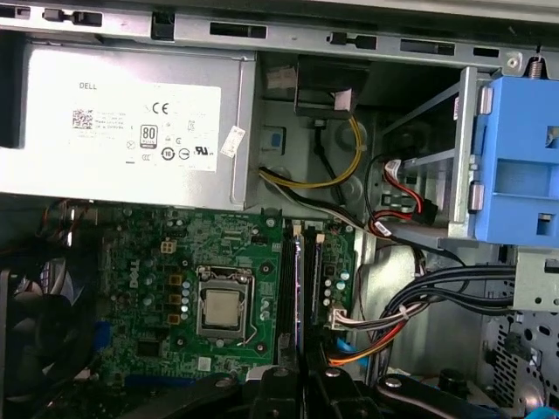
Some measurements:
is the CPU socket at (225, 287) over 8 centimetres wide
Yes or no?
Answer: no
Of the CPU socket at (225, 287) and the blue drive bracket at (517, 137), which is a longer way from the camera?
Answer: the CPU socket
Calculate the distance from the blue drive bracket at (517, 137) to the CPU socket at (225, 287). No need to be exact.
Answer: about 24 centimetres
